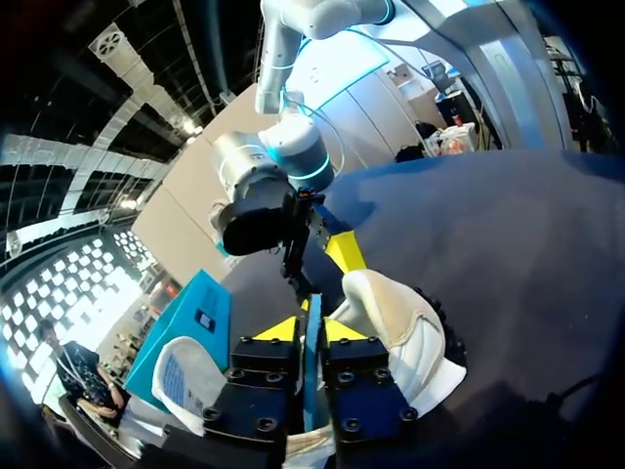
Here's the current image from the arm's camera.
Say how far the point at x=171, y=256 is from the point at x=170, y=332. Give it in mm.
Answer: Roughly 2468 mm in a straight line.
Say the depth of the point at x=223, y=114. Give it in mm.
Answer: Estimated at 1724 mm.
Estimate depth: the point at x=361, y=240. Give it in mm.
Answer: That's 371 mm.
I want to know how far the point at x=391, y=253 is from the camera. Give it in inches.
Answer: Somewhere near 11.3 in.
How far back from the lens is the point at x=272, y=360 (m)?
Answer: Estimated at 0.070 m.
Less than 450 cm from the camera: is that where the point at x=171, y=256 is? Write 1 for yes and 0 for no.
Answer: 1
